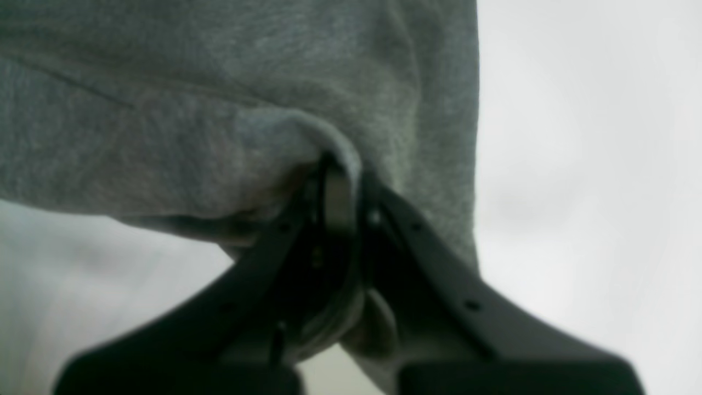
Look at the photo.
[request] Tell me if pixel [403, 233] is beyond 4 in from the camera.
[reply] Nope
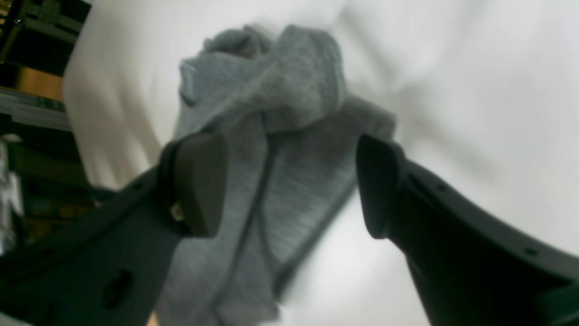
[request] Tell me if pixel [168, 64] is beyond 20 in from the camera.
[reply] Nope
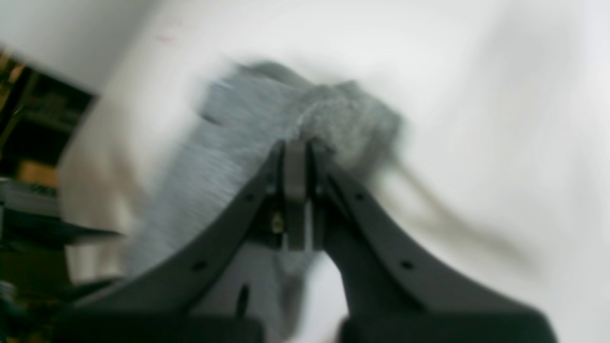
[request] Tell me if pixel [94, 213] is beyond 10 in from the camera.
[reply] Yep
